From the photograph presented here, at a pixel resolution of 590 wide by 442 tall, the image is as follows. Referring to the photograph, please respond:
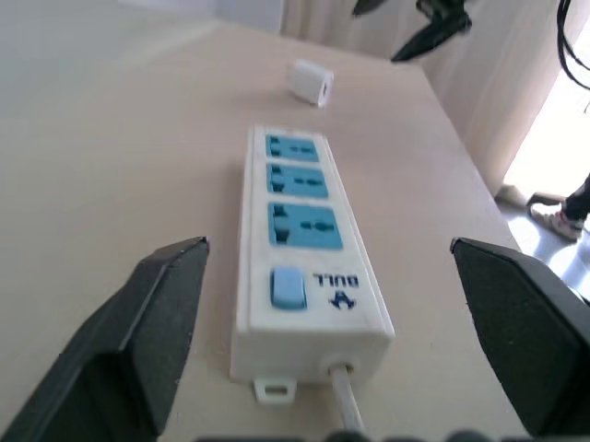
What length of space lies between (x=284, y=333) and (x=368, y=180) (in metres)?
0.181

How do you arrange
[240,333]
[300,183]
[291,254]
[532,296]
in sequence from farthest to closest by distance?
[300,183], [291,254], [240,333], [532,296]

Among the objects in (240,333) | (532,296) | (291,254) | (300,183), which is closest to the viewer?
(532,296)

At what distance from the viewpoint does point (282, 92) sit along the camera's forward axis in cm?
38.8

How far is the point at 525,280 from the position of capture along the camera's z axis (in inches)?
2.84

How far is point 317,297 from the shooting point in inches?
5.28

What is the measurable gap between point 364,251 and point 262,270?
48 millimetres

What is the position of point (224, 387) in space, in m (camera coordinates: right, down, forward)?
(-0.026, 0.061, 0.133)

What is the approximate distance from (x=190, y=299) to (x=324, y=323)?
0.184 feet

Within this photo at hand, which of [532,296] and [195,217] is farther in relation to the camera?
[195,217]

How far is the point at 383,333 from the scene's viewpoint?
128 millimetres

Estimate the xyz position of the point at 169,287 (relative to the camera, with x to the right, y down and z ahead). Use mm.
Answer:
(-25, 13, 72)

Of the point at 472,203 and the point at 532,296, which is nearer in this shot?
the point at 532,296

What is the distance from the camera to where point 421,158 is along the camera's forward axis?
33.1cm

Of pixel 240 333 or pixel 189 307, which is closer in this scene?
pixel 189 307

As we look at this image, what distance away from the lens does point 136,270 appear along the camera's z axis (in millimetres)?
75

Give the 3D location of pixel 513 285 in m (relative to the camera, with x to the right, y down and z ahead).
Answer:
(0.045, 0.013, 0.075)

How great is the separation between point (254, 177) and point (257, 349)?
0.097 metres

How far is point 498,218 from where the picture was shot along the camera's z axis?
27.3 cm

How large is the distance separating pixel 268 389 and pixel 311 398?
17 millimetres

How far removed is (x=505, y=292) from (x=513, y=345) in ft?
0.036

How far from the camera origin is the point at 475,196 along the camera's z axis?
11.55 inches

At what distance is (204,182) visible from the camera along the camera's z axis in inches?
9.25
